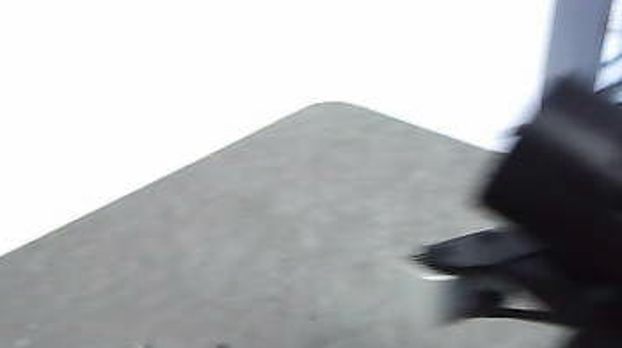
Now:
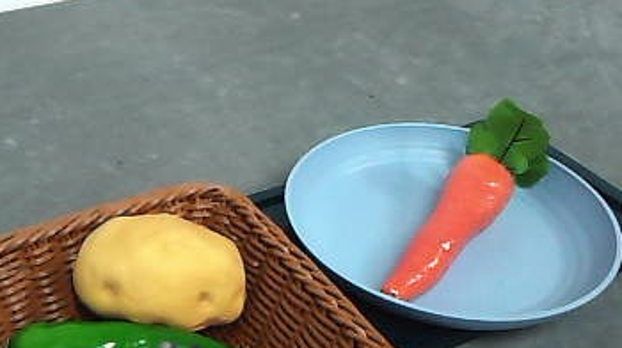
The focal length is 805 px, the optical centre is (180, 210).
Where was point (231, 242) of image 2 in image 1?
out of view
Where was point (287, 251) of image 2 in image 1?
out of view
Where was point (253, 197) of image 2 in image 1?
out of view
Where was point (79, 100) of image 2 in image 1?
out of view
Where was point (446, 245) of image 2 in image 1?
out of view
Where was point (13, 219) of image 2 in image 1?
out of view
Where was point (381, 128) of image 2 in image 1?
out of view
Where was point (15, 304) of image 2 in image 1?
out of view
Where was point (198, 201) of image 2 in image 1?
out of view
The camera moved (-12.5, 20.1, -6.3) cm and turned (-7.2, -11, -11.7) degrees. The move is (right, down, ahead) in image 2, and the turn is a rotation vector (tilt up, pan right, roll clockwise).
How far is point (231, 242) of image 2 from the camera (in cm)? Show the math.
Same point in image 1: out of view, so can't triangulate
Depth by eye ≈ 43.8 cm
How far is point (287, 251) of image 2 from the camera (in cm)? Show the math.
Same point in image 1: out of view, so can't triangulate
Depth by eye ≈ 42.9 cm
